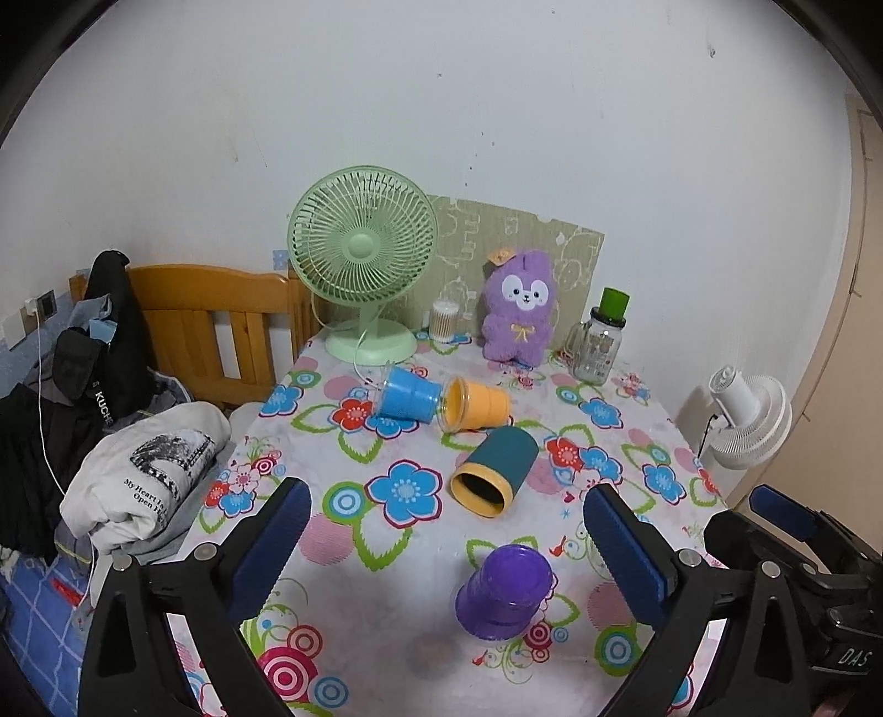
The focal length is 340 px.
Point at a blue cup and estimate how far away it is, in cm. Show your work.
Pixel: (406, 394)
Opposite edges: (380, 388), (438, 404)
Size in pixels = sqrt((438 - 380)**2 + (404 - 388)**2) = 60 px
Real size ~ 7.7 cm
Depth = focal length * real size / size in pixels = 340 * 7.7 / 60 = 43.6 cm
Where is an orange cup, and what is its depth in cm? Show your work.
Pixel: (470, 404)
Opposite edges: (475, 382), (475, 429)
Size in pixels = 429 - 382 = 47 px
Real size ~ 6.1 cm
Depth = focal length * real size / size in pixels = 340 * 6.1 / 47 = 44.1 cm
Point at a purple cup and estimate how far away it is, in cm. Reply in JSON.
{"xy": [498, 601], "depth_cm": 19.4}
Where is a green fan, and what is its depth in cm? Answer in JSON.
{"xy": [363, 230], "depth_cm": 41.2}
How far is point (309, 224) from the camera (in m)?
0.408
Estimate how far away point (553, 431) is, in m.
0.488
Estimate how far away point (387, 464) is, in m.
0.392
